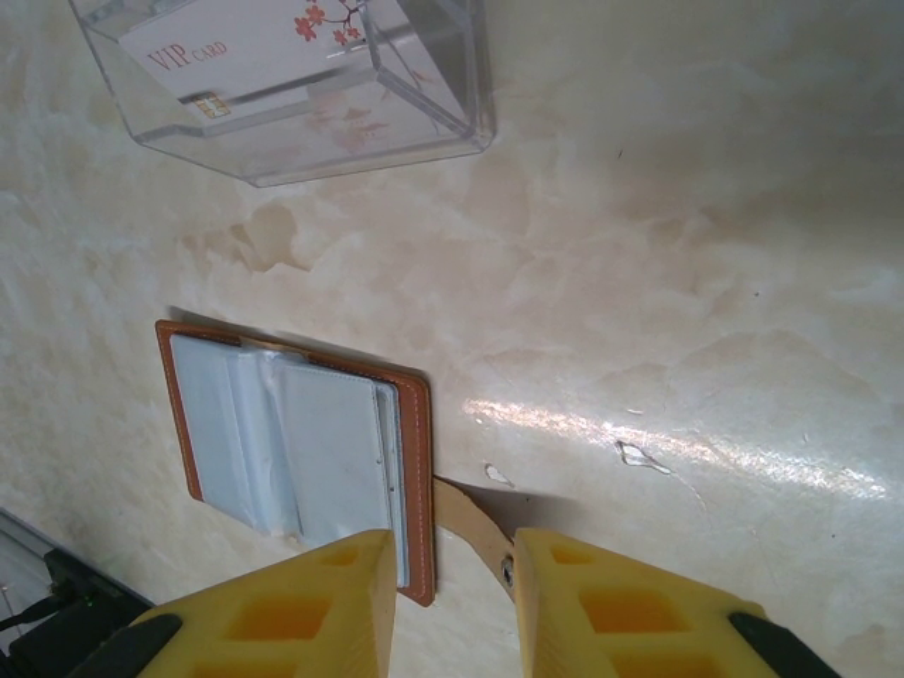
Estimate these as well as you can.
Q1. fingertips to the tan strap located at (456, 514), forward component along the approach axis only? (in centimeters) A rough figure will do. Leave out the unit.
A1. 10

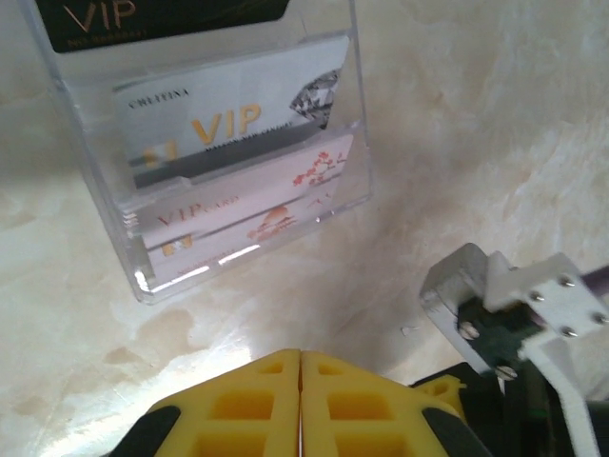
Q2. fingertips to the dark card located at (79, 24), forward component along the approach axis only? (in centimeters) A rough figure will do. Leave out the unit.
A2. 6

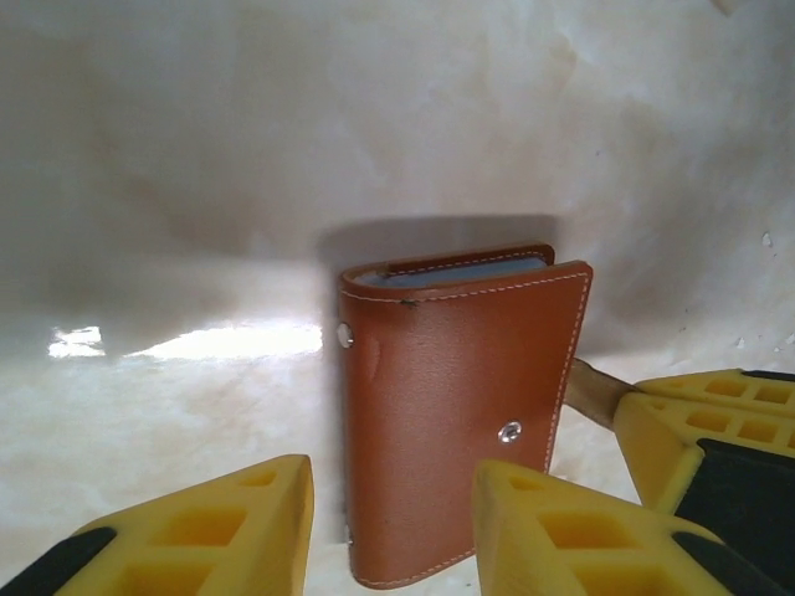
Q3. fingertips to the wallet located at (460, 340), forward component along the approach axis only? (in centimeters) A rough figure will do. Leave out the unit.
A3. 4

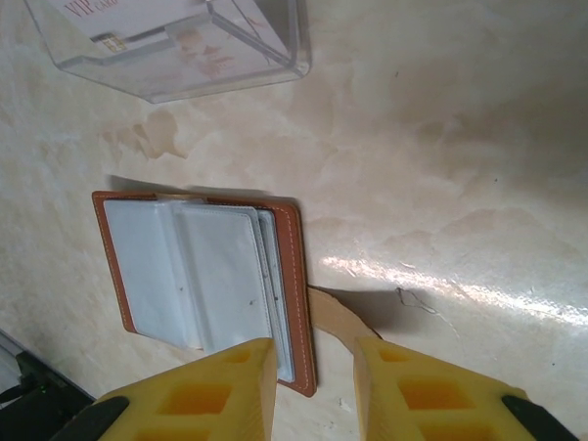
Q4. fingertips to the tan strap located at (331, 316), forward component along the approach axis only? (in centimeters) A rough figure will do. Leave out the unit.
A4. 7

